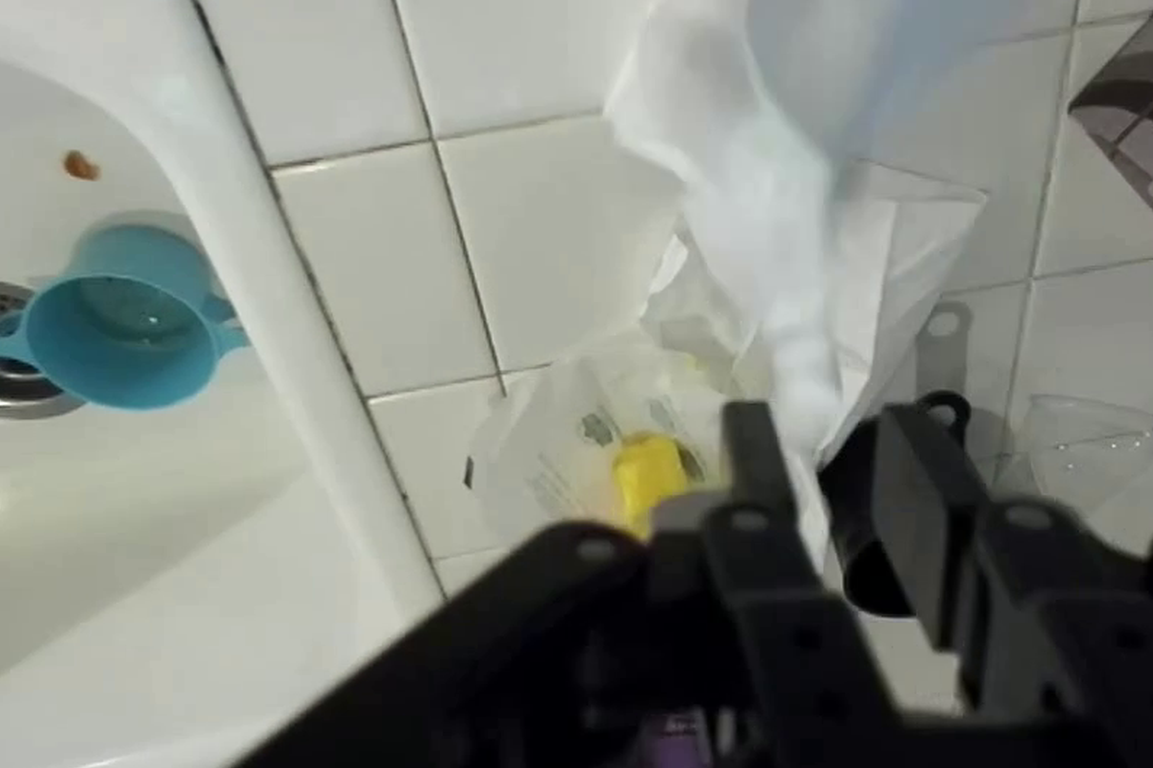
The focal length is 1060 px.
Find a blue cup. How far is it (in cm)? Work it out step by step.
Location: (118, 331)
Edges: (63, 273), (180, 400)
Size in the image = sqrt((180 - 63)^2 + (400 - 273)^2) = 173 px
Real size ≈ 9.2 cm
Distance = focal length * real size / size in the image = 1060 * 9.2 / 173 = 56.4 cm
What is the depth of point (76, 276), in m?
0.560
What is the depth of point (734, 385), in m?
0.443
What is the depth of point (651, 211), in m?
0.394
